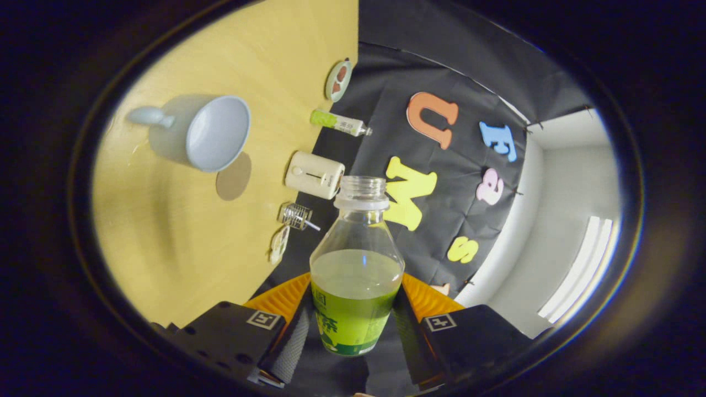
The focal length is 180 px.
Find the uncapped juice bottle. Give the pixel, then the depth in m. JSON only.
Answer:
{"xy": [357, 270], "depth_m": 0.092}

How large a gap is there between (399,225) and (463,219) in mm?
400

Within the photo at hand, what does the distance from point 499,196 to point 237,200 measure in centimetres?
133.1

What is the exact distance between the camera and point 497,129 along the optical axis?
756 mm

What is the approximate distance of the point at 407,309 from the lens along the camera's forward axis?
0.082m

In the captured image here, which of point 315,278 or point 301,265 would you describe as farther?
point 301,265

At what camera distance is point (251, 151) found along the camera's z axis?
0.339m

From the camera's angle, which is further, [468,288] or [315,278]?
[468,288]

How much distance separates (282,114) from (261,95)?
14.0 cm

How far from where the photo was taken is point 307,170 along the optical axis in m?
0.505

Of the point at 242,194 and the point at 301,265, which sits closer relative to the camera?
the point at 242,194

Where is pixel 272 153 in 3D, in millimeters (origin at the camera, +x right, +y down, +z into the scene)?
(-249, -164, 460)

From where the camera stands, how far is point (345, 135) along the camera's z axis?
73.7cm

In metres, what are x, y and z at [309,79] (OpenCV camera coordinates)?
(-0.141, -0.407, 0.376)

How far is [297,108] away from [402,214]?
0.719 metres

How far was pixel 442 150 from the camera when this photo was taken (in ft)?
2.594

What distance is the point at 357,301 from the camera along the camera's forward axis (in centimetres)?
8.7

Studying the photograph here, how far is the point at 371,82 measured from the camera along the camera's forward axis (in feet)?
2.124
